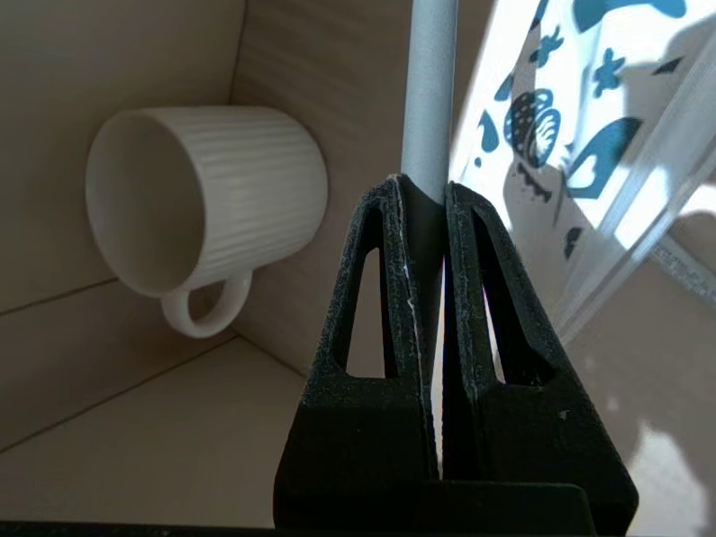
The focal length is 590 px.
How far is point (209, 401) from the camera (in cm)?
32.8
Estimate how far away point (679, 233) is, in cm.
24.4
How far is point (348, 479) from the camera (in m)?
0.072
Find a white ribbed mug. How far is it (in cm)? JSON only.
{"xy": [205, 182], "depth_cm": 25.3}
